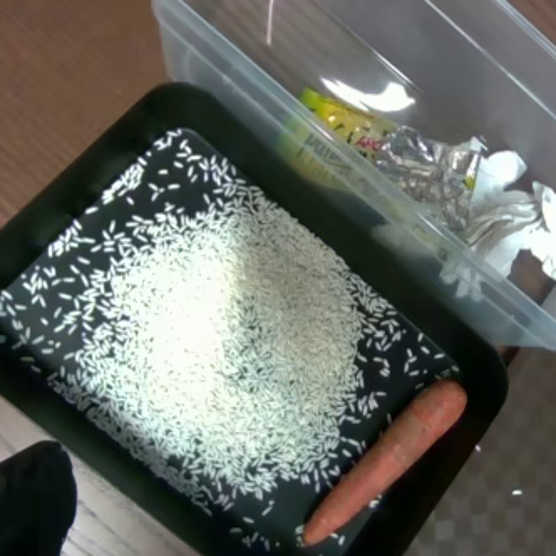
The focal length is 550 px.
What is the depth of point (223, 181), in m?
0.338
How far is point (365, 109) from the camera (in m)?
0.370
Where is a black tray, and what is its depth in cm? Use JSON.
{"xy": [176, 108], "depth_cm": 32.2}
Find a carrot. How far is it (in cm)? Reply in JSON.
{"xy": [426, 419], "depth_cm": 32.1}
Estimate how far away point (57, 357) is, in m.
0.300
